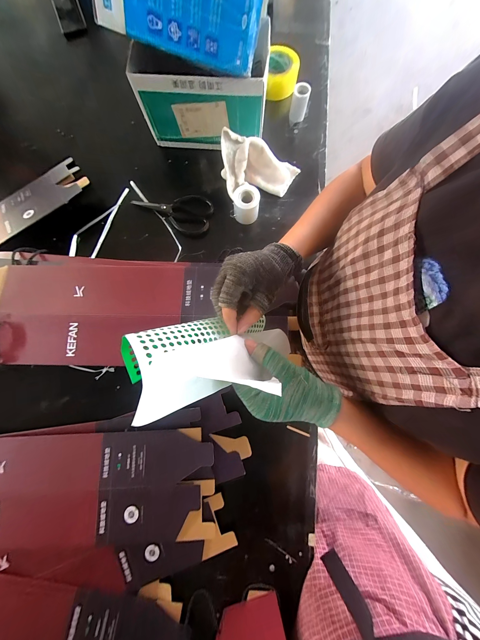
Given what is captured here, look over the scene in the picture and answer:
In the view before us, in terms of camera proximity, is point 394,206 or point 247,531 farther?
point 247,531

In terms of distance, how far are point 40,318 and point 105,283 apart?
134mm

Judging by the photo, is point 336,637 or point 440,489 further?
point 336,637

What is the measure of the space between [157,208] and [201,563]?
2.654ft

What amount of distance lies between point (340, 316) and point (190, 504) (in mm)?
455

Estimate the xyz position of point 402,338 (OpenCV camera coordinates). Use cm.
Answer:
(14.8, 1.7, 19.7)

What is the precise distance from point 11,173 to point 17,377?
601 millimetres

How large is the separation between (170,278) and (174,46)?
1.407 ft

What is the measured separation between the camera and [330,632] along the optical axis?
333 mm

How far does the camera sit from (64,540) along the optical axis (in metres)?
0.425

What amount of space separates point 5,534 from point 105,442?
0.245m

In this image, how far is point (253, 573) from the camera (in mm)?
429

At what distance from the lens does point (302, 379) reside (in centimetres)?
22.8

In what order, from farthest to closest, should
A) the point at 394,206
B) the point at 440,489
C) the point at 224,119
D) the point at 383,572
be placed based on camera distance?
the point at 224,119 → the point at 383,572 → the point at 440,489 → the point at 394,206

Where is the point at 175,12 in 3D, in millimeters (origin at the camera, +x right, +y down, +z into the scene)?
(-111, -528, 371)

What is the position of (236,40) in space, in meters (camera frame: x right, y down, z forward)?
(-0.006, -0.511, 0.396)

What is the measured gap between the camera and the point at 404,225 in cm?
19.9

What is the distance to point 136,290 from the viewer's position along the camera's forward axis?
1.413 feet

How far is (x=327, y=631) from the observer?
1.107ft

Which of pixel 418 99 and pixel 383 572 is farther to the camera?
pixel 418 99

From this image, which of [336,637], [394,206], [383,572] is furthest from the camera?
[383,572]

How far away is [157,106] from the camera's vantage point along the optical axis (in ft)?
1.731

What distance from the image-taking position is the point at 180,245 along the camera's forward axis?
55.6cm
